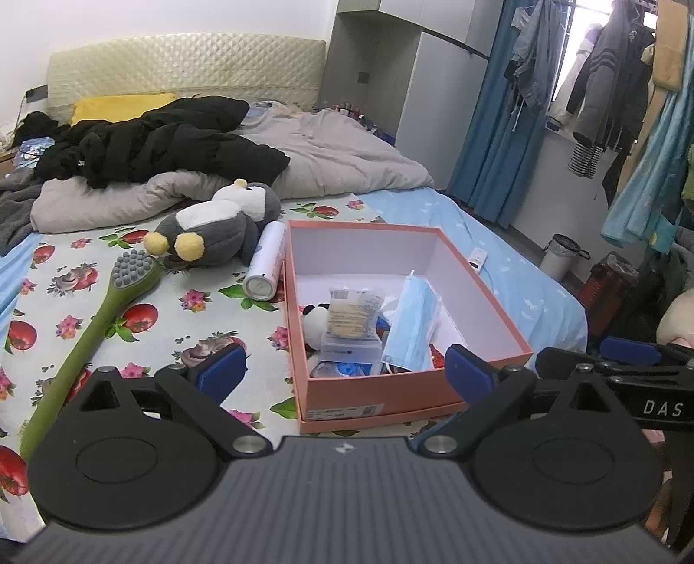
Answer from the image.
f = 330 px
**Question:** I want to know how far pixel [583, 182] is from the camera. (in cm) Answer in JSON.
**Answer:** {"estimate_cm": 176.0}

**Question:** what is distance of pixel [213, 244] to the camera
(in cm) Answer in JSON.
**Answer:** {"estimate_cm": 52.8}

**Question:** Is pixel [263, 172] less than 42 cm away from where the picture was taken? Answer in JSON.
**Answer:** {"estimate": false}

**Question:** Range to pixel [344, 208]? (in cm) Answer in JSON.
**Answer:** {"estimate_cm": 90.8}

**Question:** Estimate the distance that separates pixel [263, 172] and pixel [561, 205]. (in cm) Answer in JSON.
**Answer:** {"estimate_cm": 217.6}

